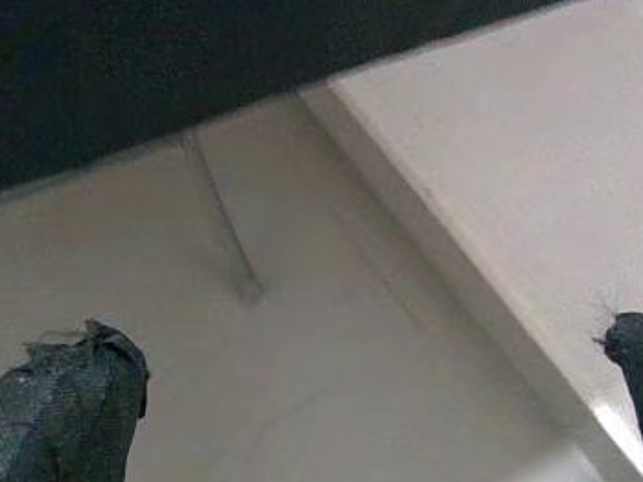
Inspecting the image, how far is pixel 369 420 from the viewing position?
83.2 cm

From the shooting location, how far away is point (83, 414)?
82mm

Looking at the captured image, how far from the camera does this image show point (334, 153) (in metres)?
0.98

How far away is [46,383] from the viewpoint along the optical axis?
0.08m

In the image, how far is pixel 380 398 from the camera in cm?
84.4

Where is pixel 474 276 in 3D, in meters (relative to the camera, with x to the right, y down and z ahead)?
(0.154, 0.036, 0.752)

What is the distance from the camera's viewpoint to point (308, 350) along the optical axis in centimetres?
85.0

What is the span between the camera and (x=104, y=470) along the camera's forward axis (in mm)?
88

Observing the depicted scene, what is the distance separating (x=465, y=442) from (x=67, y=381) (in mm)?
810

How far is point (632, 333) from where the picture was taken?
9.9 centimetres

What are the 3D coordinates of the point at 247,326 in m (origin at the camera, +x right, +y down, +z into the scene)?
(-0.083, 0.097, 0.847)

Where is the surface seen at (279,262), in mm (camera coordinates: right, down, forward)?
(-50, 26, 890)

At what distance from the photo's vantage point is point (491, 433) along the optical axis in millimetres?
849

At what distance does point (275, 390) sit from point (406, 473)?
6.70 inches

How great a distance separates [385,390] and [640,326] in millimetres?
767
